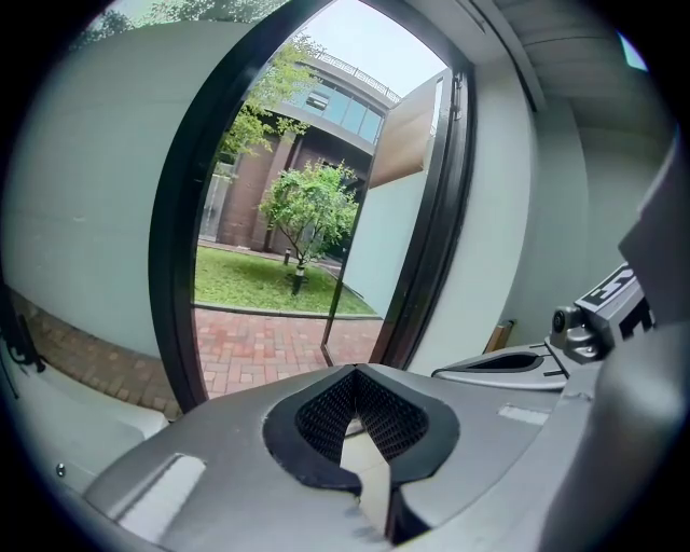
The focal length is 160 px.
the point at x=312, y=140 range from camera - 532.9 cm.
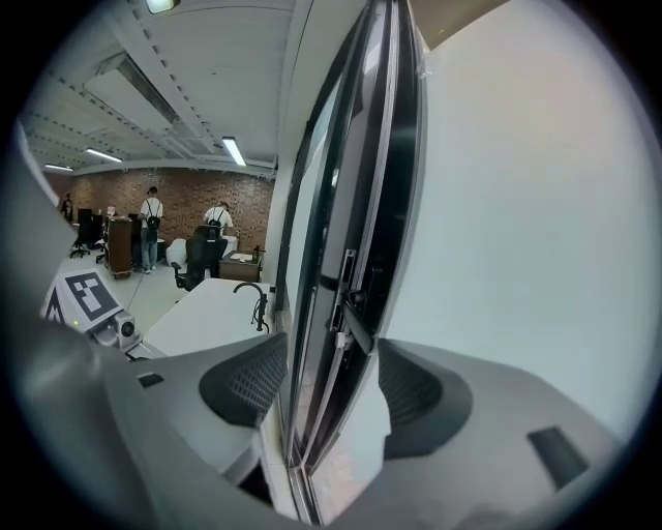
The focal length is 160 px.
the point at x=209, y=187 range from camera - 326.2 cm.
